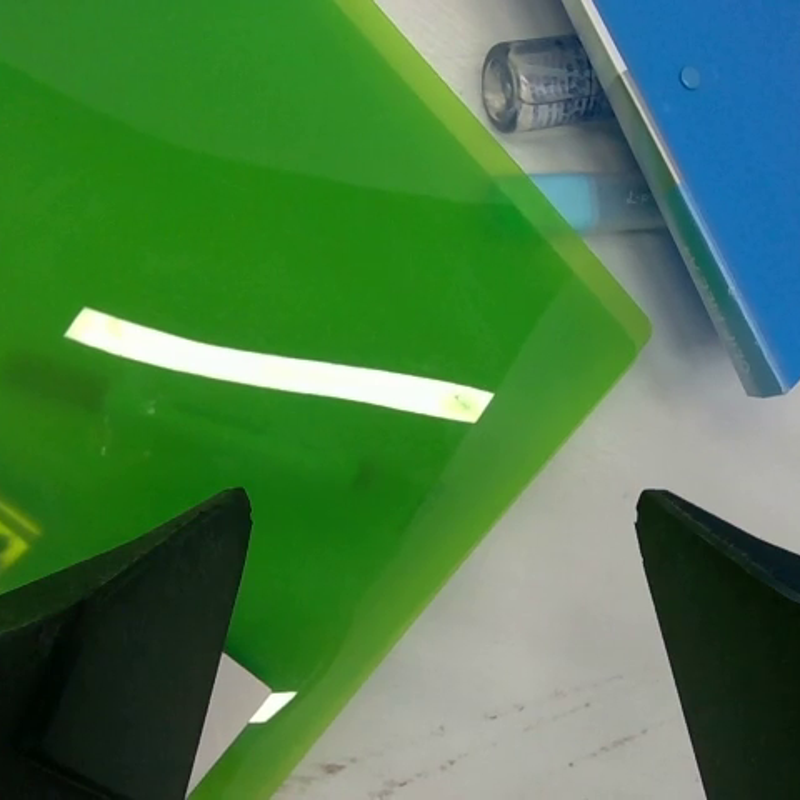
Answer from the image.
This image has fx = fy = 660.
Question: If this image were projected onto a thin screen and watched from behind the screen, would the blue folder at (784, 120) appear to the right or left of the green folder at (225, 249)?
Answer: left

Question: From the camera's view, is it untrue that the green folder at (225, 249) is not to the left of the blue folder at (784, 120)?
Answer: yes

